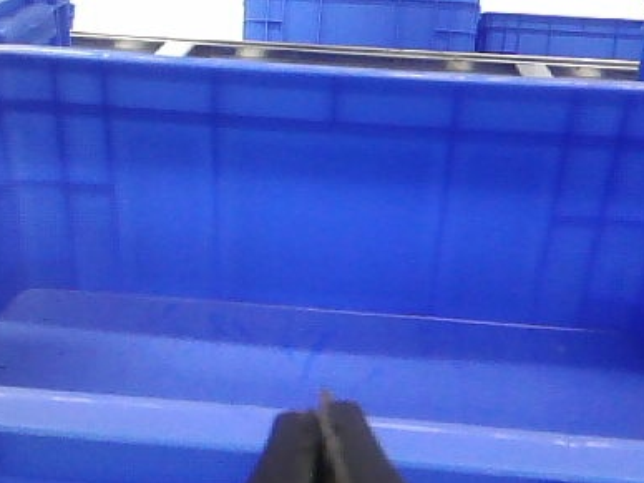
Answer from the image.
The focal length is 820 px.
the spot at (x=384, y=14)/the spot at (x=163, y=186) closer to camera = The spot at (x=163, y=186).
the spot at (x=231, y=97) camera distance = 47.1 cm.
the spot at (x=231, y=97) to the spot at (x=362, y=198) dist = 9.8 cm.
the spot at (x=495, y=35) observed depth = 175.1 cm.
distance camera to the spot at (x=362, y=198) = 49.3 cm.
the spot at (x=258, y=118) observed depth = 47.5 cm.
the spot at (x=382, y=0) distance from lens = 146.1 cm.
